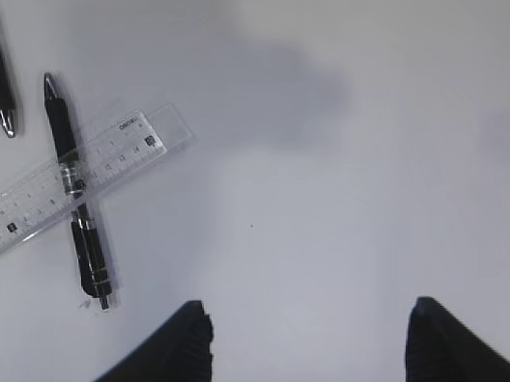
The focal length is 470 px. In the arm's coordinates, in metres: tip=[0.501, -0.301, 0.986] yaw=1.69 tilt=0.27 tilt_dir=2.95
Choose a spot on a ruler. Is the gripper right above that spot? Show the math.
Ruler: at (35, 203)
Going straight down, the gripper lands at: (275, 200)
Gap right in the image ~ -0.145 m
Gap up in the image ~ 0.001 m
Image right, in the arm's axes = (cos(yaw), sin(yaw)) = (cos(1.69), sin(1.69)) = (-0.119, 0.993)
Image up, in the arm's axes = (-sin(yaw), cos(yaw)) = (-0.993, -0.119)
Move = gap right * image right + gap up * image up = -0.145 * (-0.119, 0.993) + 0.001 * (-0.993, -0.119) = (0.016, -0.144) m
New position = tip + move = (0.501, -0.301) + (0.016, -0.144) = (0.517, -0.445) m
Distance to move = sqrt(0.016**2 + (-0.144)**2) = 0.145 m
Lined up (within 0.02 m)? 0.145 >= 0.02, so no
